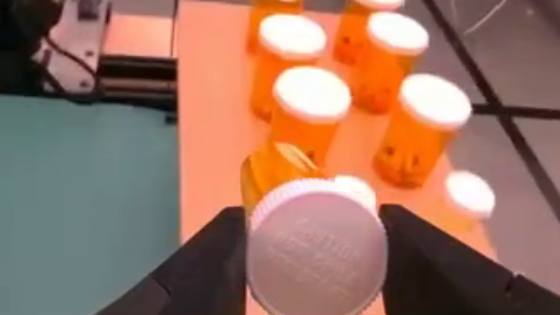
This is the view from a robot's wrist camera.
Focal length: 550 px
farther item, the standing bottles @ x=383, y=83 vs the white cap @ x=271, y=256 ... The standing bottles.
